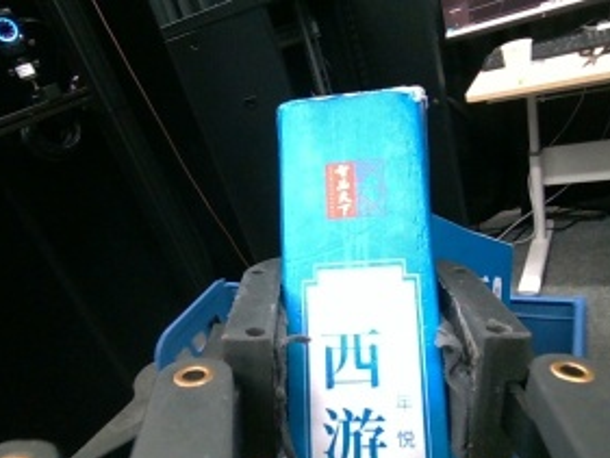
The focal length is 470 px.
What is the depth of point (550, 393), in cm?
6.2
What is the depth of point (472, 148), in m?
1.691
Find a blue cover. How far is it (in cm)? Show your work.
Location: (365, 383)
Edge pixels: (287, 306), (436, 303)
Size in pixels = √((436 − 287)² + (306 − 303)²) = 149 px
True size ≈ 2.8 cm
Distance = focal length × true size ÷ size in pixels = 470 × 2.8 ÷ 149 = 8.8 cm
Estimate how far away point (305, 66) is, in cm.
189.3
